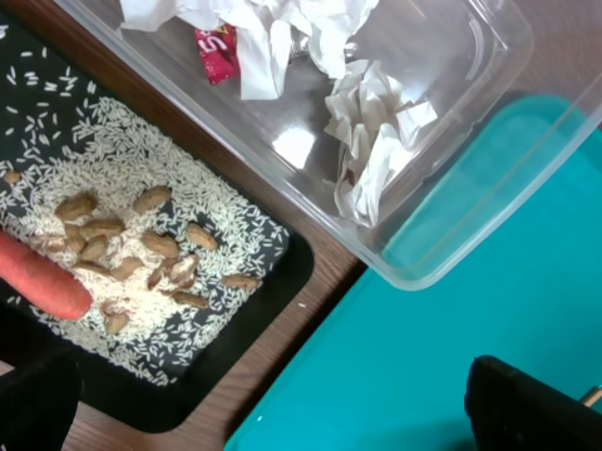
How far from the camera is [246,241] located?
29.9cm

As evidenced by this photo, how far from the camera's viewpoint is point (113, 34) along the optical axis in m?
0.16

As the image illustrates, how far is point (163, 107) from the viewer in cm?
26.3

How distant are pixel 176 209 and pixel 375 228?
14.7 centimetres

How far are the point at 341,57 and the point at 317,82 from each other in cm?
4.3

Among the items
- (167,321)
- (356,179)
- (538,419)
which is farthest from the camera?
(167,321)

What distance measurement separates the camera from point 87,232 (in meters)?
0.27

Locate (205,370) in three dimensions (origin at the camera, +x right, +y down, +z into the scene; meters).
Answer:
(-0.075, 0.113, 0.313)

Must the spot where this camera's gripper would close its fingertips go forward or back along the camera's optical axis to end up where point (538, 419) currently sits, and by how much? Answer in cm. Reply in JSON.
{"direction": "back", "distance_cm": 2.1}

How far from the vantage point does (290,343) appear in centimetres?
33.6

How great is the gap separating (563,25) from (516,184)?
0.12 m

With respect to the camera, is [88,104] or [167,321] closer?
[88,104]

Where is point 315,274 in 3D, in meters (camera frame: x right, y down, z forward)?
(0.011, 0.039, 0.322)

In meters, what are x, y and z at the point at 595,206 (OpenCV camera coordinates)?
(0.242, -0.016, 0.349)

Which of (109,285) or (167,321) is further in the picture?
(167,321)

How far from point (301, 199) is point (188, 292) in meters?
0.14

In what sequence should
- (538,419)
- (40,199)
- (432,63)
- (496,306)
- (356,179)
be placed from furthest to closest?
(496,306), (432,63), (40,199), (356,179), (538,419)

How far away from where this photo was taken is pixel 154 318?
0.987ft

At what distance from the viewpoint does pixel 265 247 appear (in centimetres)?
30.4

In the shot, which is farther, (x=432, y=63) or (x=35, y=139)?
(x=432, y=63)

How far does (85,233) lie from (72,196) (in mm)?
27

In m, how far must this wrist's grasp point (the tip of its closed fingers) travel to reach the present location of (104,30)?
0.15

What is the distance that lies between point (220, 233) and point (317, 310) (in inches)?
4.06

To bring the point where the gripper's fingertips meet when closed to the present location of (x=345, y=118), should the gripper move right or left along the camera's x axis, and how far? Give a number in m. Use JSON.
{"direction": "right", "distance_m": 0.033}

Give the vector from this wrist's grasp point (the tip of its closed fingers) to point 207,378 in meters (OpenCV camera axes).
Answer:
(-0.065, 0.084, 0.214)

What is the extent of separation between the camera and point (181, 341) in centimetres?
31.4

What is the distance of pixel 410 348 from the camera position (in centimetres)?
35.8
